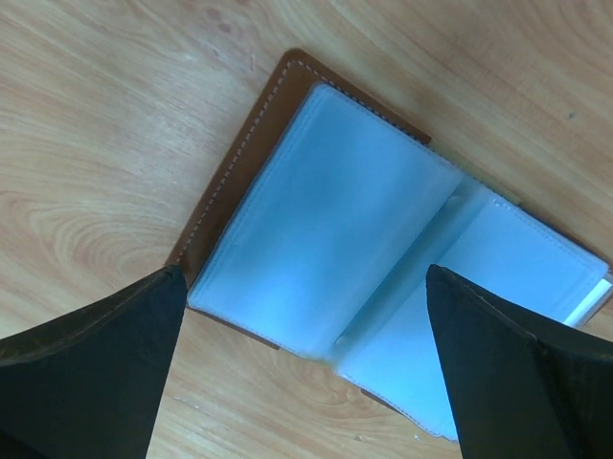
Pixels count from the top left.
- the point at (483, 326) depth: 9.9 cm
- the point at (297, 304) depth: 16.0 cm
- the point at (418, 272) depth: 15.5 cm
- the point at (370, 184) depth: 14.3 cm
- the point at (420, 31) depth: 13.8 cm
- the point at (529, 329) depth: 8.6 cm
